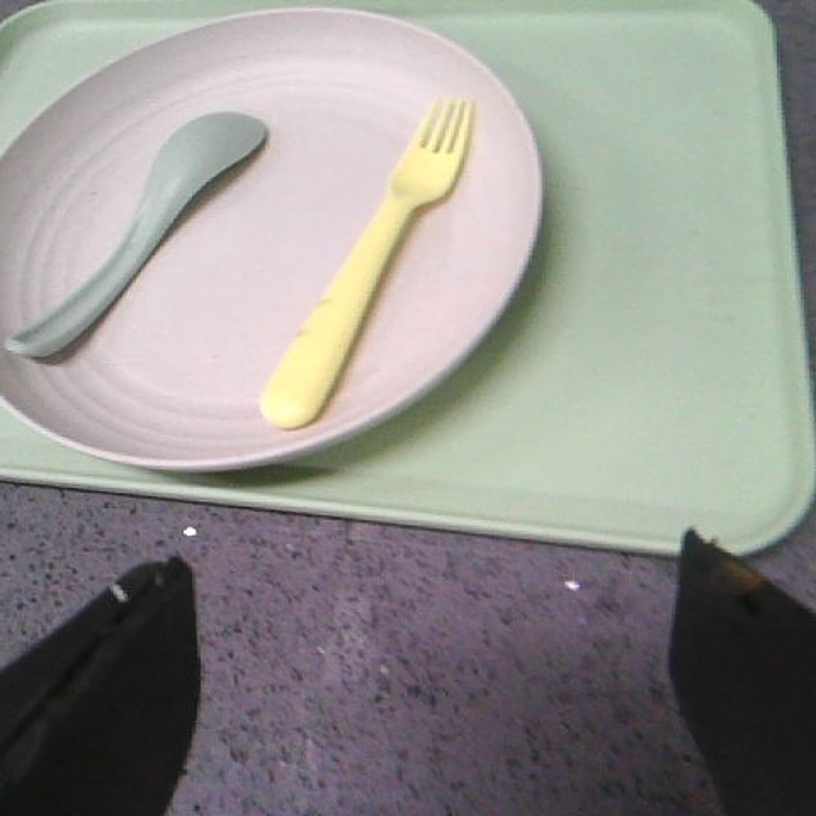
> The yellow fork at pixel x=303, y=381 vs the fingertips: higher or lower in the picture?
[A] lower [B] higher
B
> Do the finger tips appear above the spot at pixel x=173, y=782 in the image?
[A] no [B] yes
B
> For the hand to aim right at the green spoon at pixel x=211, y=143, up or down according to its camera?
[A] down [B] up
B
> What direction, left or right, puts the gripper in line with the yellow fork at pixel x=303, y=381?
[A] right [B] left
B
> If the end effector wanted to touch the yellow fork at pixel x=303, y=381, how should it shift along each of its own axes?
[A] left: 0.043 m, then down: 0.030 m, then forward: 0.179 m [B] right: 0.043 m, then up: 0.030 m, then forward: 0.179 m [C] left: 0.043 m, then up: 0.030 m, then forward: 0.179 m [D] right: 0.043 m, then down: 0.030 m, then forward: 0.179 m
A
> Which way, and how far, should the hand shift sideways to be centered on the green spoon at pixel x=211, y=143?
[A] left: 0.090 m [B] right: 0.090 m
A
